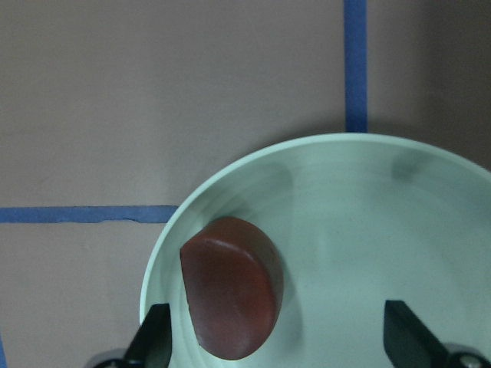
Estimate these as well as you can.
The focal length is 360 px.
Is the reddish-brown bun at column 230, row 295 on the left or right of the gripper as seen in the photo? Use a full sentence.
Answer:
From the hand's current position, the reddish-brown bun at column 230, row 295 is to the left.
What's the depth of the reddish-brown bun at column 230, row 295 in this frame? Answer in inches. Round it. Use a full sentence.
Answer:
In camera coordinates, the reddish-brown bun at column 230, row 295 has a depth of 6 inches.
Based on the hand-eye camera, up or down to aim at the reddish-brown bun at column 230, row 295? Use a full sentence.
Answer:
For the fingers to point right at the reddish-brown bun at column 230, row 295, the wrist-cam view says move up.
